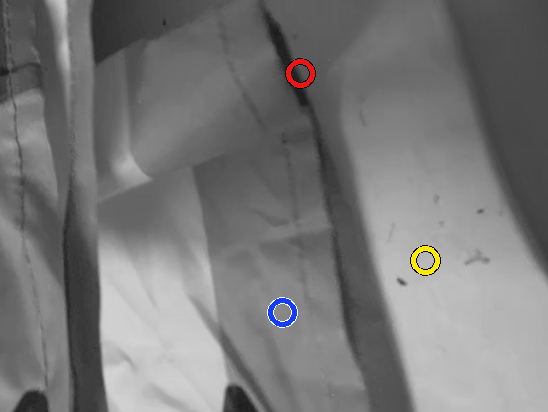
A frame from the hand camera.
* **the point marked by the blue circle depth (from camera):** 167 mm
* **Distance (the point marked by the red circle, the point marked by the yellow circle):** 64 mm
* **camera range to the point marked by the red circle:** 167 mm
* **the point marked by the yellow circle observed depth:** 165 mm
